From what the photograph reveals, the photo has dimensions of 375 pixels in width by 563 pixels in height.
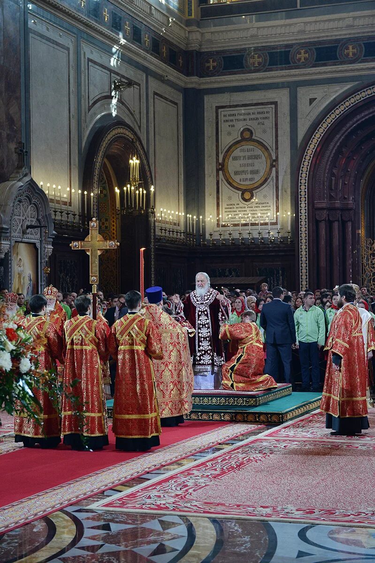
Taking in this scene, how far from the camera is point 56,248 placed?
1628 centimetres

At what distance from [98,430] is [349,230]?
15276 millimetres

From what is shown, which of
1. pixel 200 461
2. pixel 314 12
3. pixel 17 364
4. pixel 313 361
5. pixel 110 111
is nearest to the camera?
pixel 17 364

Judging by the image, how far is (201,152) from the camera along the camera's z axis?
23.2 metres

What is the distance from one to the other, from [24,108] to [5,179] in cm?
179

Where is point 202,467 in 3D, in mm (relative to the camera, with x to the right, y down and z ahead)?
(137, 1641, 7656)

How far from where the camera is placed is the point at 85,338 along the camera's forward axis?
868 cm

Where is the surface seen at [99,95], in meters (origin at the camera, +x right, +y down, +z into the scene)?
(-1.84, -3.91, 18.16)

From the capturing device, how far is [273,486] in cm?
686

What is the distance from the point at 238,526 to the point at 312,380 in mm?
8186

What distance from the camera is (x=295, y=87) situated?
22.4 m

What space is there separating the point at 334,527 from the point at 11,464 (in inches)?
133

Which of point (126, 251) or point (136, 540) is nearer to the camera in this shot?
point (136, 540)

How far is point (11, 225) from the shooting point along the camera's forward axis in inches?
538

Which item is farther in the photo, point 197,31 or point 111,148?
point 197,31

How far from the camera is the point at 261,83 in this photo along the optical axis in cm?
2267

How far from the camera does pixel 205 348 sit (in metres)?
12.5

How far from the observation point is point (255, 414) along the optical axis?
10.4m

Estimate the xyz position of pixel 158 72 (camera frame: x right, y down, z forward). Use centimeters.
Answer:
(-72, -514, 2130)

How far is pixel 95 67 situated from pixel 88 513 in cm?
1354

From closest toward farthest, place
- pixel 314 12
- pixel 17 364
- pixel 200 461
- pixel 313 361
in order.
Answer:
pixel 17 364, pixel 200 461, pixel 313 361, pixel 314 12

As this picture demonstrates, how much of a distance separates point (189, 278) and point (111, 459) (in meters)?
15.0

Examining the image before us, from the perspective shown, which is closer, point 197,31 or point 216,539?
point 216,539
